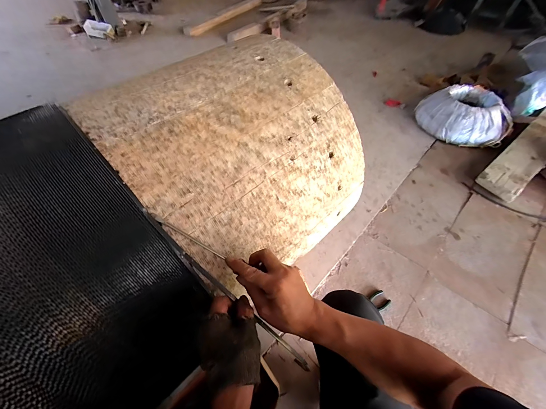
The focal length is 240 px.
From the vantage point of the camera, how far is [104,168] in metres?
0.353

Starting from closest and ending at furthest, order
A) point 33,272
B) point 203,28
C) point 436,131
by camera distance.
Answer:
point 33,272
point 436,131
point 203,28

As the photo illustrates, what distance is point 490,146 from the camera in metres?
1.229

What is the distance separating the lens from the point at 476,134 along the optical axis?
47.65 inches

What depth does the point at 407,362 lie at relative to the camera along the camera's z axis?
330 millimetres

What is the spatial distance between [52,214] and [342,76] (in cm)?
163.9

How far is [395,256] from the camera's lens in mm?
1008

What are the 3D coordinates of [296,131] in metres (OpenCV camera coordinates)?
(0.049, -0.149, 0.487)

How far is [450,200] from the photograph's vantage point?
1.116 metres

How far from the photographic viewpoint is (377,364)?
33.9 cm

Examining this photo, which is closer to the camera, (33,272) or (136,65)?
(33,272)

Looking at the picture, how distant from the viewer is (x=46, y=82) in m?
1.650

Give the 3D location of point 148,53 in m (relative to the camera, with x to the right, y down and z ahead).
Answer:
(-1.041, -1.262, 1.995)

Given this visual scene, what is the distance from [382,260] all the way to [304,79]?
802 millimetres

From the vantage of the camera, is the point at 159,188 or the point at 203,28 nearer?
the point at 159,188

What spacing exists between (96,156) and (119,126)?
0.066 meters

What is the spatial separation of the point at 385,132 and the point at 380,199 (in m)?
0.415

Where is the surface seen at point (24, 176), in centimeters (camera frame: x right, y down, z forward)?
(-33.0, -3.8, 31.9)

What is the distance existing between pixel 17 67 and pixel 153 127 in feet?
6.830

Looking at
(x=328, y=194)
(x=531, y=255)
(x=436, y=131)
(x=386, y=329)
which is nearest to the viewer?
(x=386, y=329)

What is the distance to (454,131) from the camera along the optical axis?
1237 mm

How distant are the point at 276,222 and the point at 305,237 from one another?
0.401 ft

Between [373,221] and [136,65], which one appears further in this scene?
[136,65]
